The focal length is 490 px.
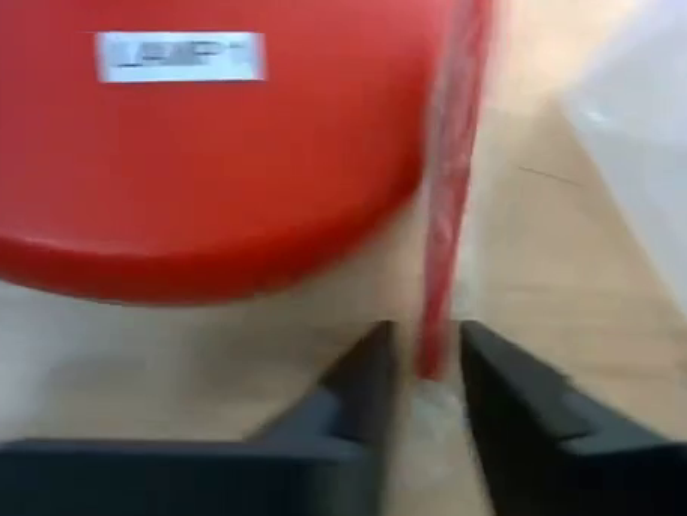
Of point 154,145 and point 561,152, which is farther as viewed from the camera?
point 561,152

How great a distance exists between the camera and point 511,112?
0.413 feet

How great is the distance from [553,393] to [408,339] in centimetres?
4.9

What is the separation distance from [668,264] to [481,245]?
0.187 ft

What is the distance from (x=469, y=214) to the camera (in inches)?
4.78

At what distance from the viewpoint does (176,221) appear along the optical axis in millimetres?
87

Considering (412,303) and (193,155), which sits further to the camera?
(412,303)

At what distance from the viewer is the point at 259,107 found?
9.2 cm

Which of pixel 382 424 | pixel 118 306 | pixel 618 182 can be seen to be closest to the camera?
pixel 382 424

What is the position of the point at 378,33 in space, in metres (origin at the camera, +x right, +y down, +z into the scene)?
(0.007, -0.047, 0.101)

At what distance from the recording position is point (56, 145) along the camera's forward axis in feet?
0.28

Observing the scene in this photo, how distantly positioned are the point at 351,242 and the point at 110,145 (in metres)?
0.05

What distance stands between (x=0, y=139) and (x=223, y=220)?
37 millimetres

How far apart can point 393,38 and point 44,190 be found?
7.1 cm

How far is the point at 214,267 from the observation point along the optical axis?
0.09 m

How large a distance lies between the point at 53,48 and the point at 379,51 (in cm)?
5.9

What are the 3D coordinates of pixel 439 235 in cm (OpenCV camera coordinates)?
(2.2, -0.5, 11.1)

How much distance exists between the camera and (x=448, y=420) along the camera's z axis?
0.378 ft

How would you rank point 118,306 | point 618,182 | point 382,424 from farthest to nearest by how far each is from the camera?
point 618,182, point 118,306, point 382,424

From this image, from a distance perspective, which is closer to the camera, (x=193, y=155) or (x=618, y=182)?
(x=193, y=155)

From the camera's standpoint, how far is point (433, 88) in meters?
0.11

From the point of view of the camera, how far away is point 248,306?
11.1cm

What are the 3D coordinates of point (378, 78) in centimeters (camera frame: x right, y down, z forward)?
(0.7, -3.7, 10.0)
